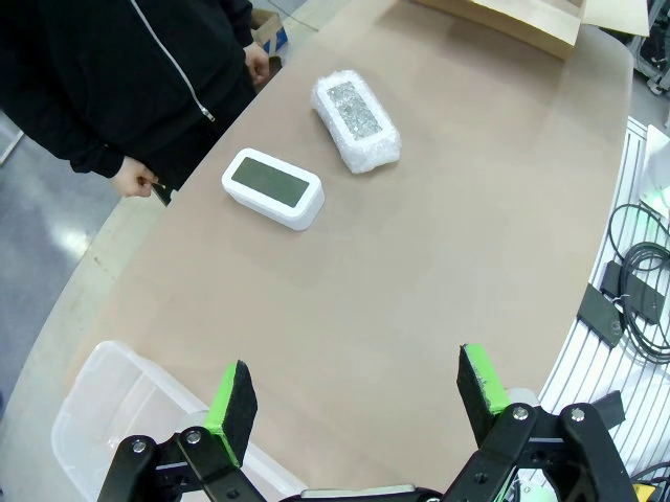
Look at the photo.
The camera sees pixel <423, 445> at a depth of 41.0 centimetres.
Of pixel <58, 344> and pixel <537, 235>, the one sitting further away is pixel <58, 344>.
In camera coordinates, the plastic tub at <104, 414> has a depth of 43.1 centimetres.
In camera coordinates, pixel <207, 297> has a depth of 50.3 centimetres.
